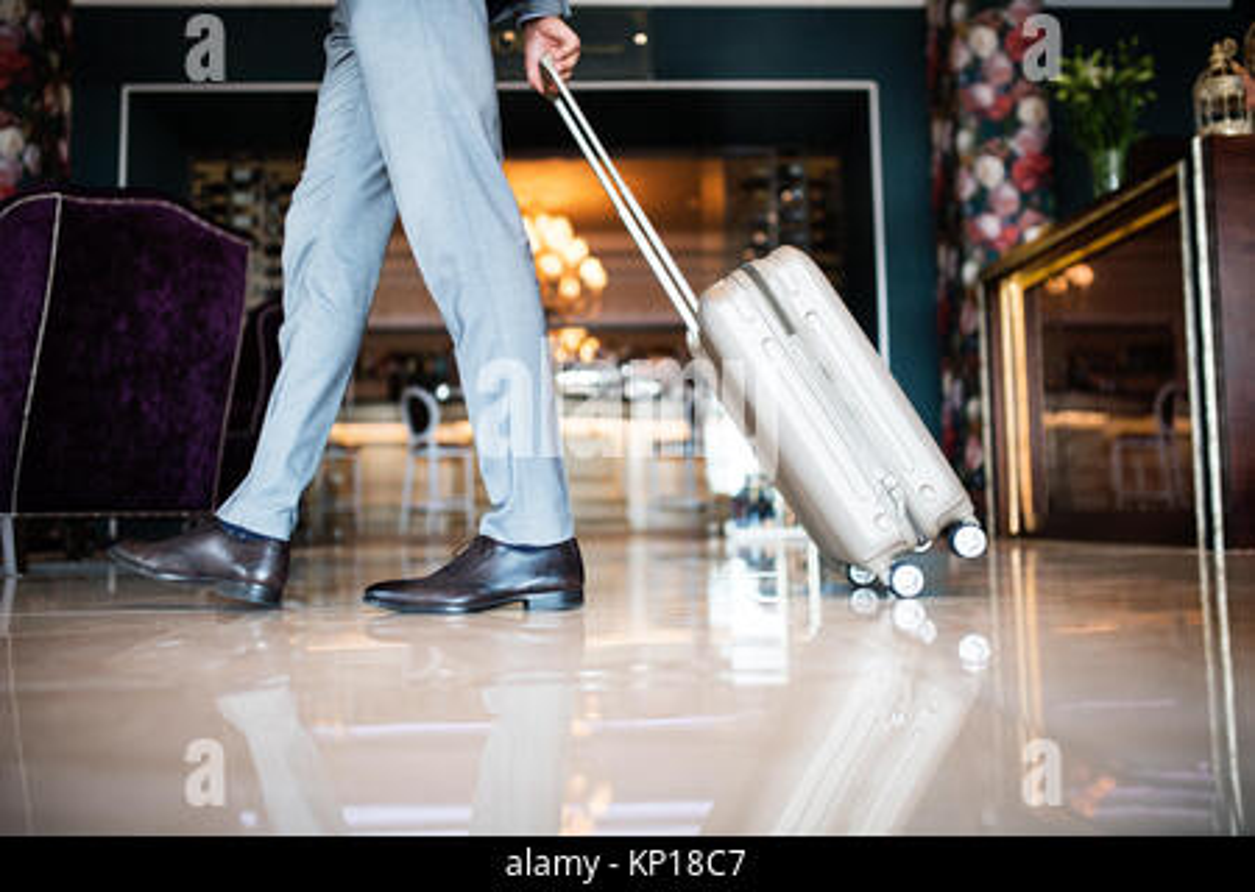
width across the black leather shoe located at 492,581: 0.3 ft
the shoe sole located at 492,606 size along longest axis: 1.0 ft
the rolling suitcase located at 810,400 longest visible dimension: 3.2 ft
